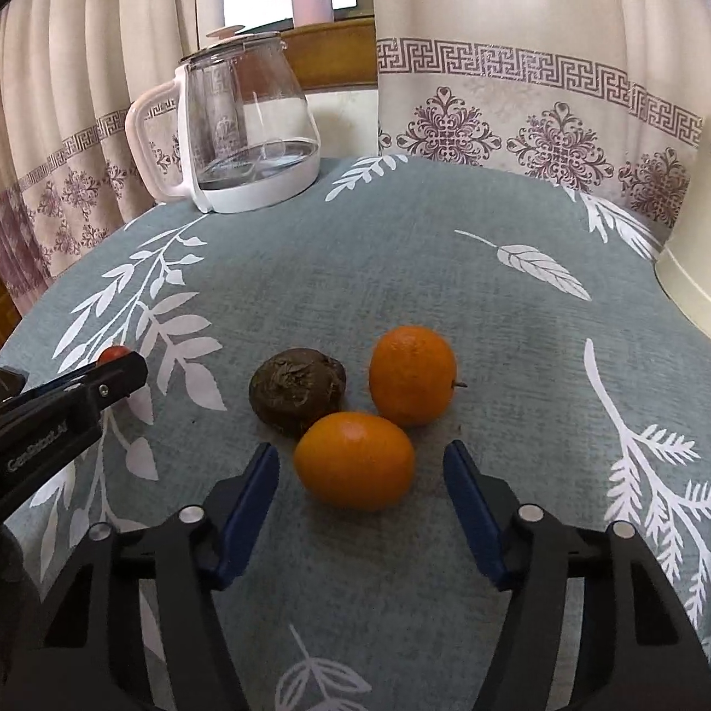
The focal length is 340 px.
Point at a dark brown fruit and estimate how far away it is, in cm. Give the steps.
Location: (295, 388)
Opposite edges: (257, 416), (339, 361)
Apparent span = sqrt((339 - 257)^2 + (416 - 361)^2) = 99 px
Physical span: about 4.2 cm
Depth = focal length * physical span / apparent span = 340 * 4.2 / 99 = 14.4 cm
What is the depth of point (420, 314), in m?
0.180
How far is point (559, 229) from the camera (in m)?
0.243
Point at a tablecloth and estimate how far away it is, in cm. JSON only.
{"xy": [419, 273], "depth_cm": 20.4}
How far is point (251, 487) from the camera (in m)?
0.087
